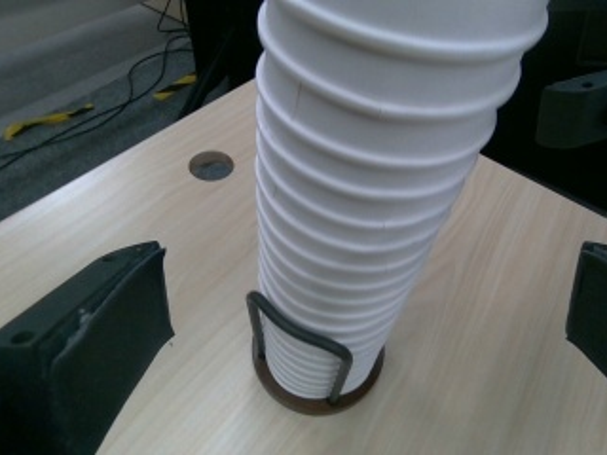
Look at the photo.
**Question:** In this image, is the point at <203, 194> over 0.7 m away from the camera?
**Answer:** no

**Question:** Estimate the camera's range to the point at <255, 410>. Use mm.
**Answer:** about 310 mm

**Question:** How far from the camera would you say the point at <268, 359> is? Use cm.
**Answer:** about 29.9 cm

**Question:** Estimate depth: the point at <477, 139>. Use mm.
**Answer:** about 136 mm

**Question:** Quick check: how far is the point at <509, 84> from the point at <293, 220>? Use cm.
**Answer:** about 8.9 cm

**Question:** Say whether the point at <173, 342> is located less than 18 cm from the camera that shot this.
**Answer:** no

